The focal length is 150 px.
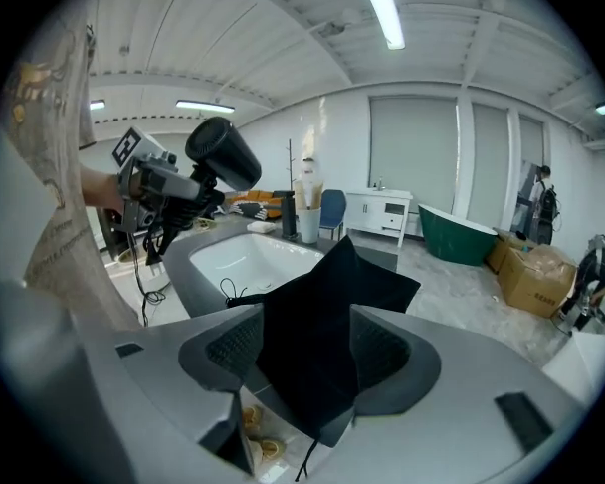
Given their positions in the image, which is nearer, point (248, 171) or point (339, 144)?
point (248, 171)

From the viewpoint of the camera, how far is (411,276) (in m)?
1.490

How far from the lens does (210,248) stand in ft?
1.816

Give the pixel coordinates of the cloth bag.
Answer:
(320, 311)

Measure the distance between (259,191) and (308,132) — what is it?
2.117 m

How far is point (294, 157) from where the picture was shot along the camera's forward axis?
10.696 ft

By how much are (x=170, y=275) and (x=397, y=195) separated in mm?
2544

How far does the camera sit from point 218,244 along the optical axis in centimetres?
58.6

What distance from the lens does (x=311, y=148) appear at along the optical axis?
2949 mm

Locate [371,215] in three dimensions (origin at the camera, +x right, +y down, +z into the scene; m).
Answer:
(1.122, -0.421, 2.277)

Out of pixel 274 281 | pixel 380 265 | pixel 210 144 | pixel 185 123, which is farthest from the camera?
pixel 185 123

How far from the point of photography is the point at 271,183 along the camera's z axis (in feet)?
12.753

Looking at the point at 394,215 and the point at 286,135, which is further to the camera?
the point at 286,135

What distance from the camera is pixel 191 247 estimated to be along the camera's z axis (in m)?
0.537

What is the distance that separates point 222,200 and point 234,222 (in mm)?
674

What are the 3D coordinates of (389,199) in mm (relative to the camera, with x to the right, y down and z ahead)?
(1326, -633, 2038)

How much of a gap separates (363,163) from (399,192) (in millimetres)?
883

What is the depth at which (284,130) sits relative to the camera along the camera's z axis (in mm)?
3117
